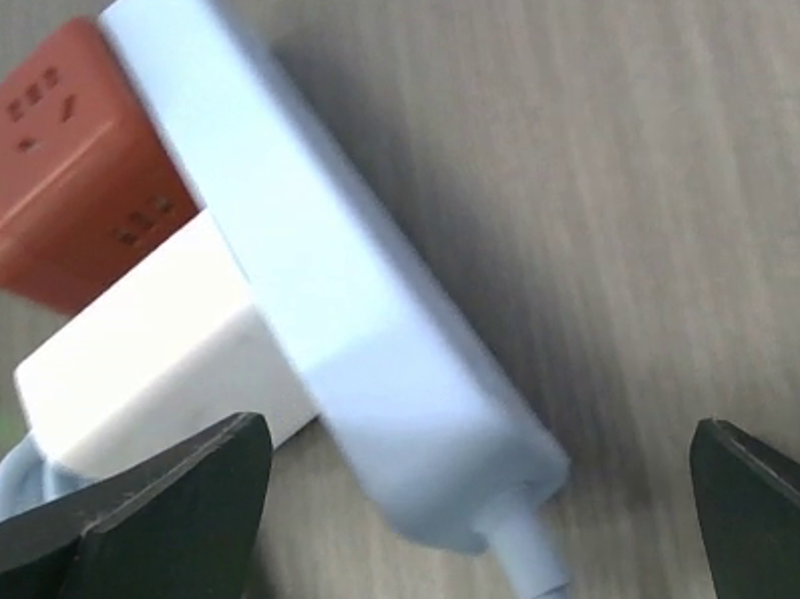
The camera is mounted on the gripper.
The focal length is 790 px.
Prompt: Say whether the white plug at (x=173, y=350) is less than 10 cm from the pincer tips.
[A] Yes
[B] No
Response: A

